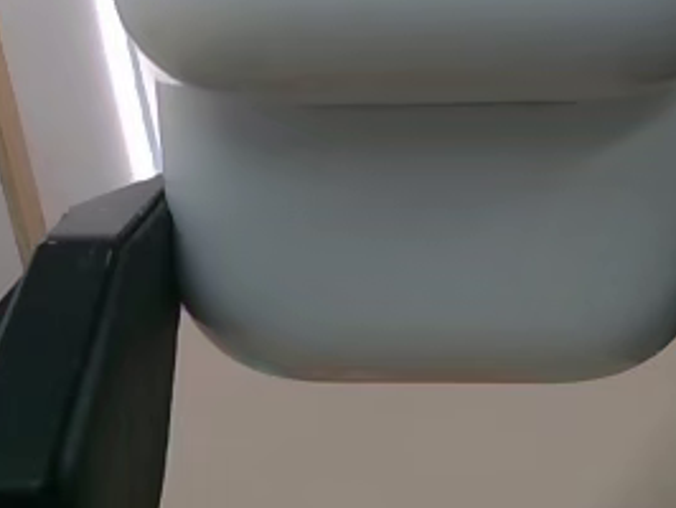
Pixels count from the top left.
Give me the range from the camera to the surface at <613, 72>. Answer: In camera coordinates, the surface at <613, 72> has a depth of 2.9 inches.
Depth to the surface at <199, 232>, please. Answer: The distance between the camera and the surface at <199, 232> comes out to 3.6 inches.
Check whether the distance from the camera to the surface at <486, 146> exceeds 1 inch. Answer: Yes
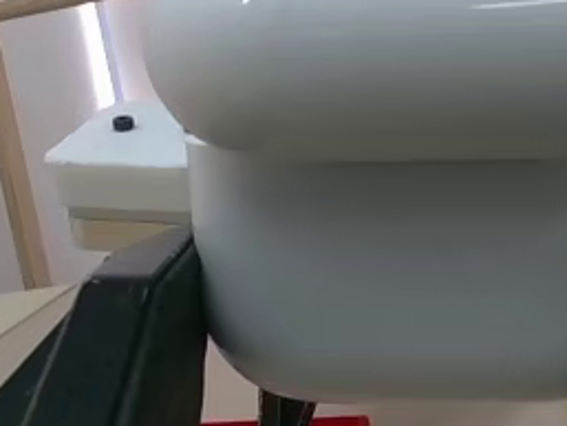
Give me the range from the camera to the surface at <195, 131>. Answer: In camera coordinates, the surface at <195, 131> has a depth of 3.2 inches.
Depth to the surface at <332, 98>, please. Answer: The distance between the camera and the surface at <332, 98> comes out to 2.9 inches.
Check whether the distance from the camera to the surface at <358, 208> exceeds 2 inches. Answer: Yes
